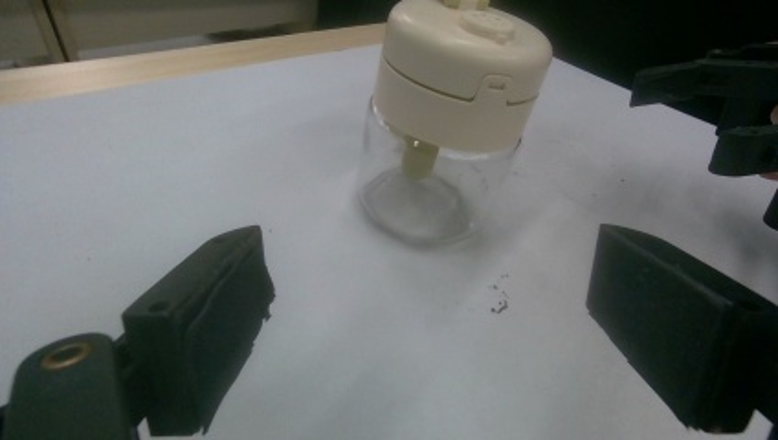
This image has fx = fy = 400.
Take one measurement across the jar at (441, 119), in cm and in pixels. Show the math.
Real span ≈ 7.7 cm
Endpoints: (372, 94), (519, 148)
Apparent span = sqrt((519 - 372)^2 + (148 - 94)^2) = 157 px
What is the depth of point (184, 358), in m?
0.060
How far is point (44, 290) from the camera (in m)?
0.173
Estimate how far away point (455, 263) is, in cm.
23.0
